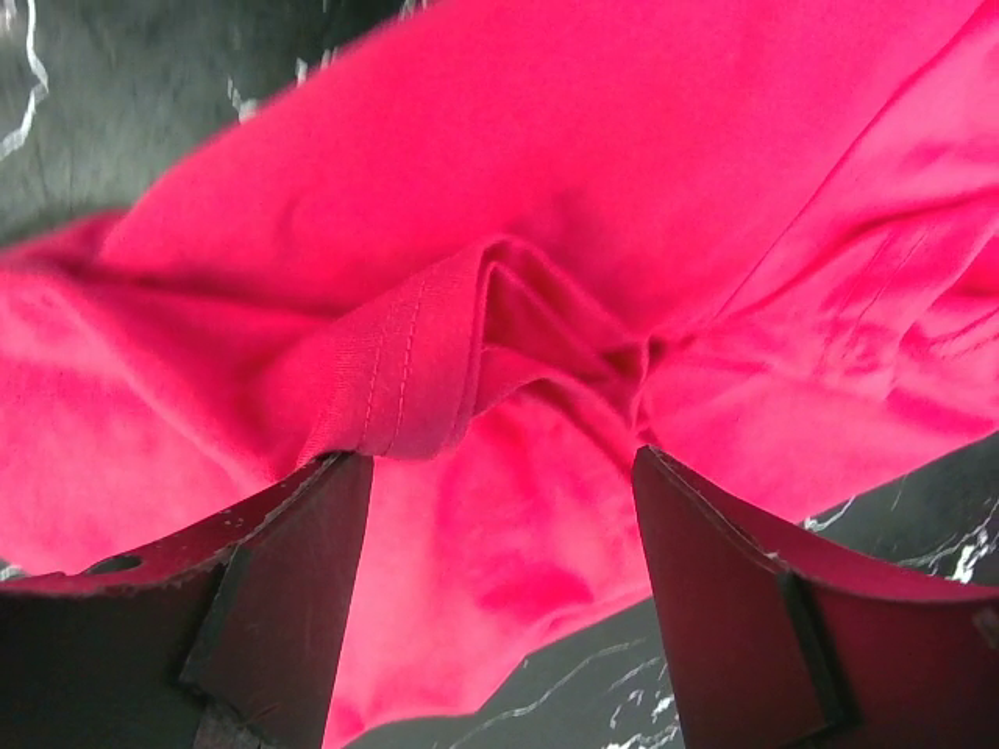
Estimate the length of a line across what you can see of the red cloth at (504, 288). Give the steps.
Real size ≈ 15.9 cm
Opposite edges: (371, 38), (637, 535)
Size in the image = √((637 − 371)² + (535 − 38)²) = 564 px
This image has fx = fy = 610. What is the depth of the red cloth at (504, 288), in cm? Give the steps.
Distance from the camera = focal length × real size ÷ size in the image = 610 × 15.9 ÷ 564 = 17.2 cm
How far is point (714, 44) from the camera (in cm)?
15.0
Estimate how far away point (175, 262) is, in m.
0.15
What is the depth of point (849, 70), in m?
0.15
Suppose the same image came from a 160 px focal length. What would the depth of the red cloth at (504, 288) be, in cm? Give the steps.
Distance from the camera = focal length × real size ÷ size in the image = 160 × 15.9 ÷ 564 = 4.5 cm
